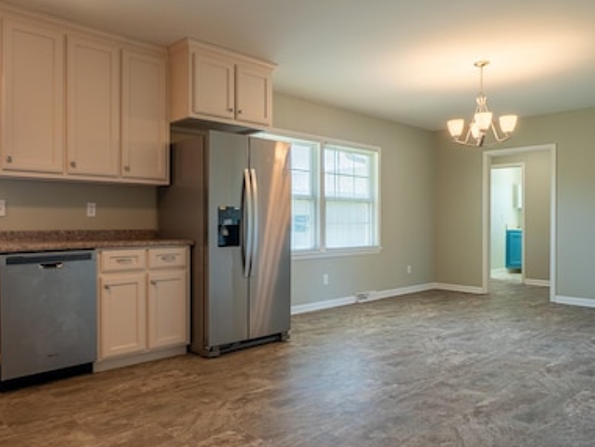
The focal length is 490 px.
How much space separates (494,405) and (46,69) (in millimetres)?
3609

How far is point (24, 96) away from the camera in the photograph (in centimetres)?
318

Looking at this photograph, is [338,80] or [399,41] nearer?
[399,41]

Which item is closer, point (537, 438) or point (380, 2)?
point (537, 438)

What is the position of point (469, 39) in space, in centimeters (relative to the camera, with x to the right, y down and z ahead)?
(132, -144, 407)

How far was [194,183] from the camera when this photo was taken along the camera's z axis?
390cm

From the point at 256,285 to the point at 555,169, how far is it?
466 centimetres

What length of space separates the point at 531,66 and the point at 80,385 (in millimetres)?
4668

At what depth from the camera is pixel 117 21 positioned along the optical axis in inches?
136

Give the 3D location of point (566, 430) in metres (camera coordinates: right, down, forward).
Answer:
(1.37, 1.07, 2.69)

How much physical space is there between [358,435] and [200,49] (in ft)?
10.0

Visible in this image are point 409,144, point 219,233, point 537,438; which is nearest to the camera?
point 537,438

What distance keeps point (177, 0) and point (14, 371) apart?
8.51 feet

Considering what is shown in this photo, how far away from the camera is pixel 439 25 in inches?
148

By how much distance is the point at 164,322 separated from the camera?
147 inches

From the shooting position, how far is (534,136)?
698 centimetres

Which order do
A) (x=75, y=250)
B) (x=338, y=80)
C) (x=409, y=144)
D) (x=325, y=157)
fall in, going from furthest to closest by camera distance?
(x=409, y=144), (x=325, y=157), (x=338, y=80), (x=75, y=250)

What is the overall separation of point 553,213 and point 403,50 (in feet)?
12.3

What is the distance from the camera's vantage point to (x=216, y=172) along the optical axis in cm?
387

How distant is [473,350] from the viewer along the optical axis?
4.25 meters

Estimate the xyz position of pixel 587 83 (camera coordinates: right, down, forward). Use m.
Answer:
(2.95, -1.43, 5.46)

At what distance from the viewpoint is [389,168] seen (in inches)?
280

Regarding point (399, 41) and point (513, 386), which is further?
point (399, 41)
